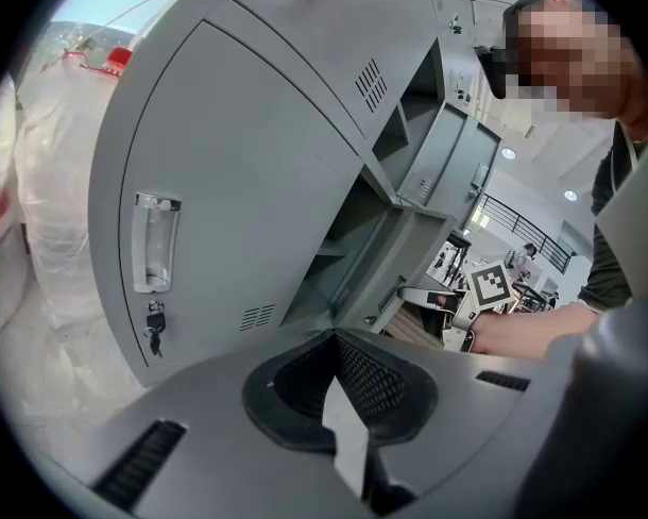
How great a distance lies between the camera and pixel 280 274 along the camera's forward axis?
0.284m

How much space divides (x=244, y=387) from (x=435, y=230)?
36.6 cm

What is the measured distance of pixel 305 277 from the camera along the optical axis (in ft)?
2.248

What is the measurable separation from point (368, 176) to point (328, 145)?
152mm

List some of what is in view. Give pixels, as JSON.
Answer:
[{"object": "handle", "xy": [155, 249]}, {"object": "key", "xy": [153, 327]}]

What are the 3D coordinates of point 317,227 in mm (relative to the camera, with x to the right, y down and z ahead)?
(-12, -57, 278)

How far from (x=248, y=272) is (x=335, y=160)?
0.213 meters

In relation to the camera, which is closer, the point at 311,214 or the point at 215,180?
the point at 215,180

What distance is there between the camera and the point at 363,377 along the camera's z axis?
7.4 centimetres

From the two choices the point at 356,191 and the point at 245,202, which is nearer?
the point at 245,202

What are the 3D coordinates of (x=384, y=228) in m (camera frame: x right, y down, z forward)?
(0.190, -0.099, 0.482)

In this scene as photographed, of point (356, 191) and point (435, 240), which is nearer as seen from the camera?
point (435, 240)

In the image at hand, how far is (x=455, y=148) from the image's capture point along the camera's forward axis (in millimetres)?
372

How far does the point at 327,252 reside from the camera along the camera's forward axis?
47.7 cm

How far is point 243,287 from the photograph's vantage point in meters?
0.234

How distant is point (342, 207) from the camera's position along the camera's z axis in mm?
581

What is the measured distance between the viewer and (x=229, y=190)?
0.144 metres

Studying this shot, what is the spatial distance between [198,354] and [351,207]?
0.594 m
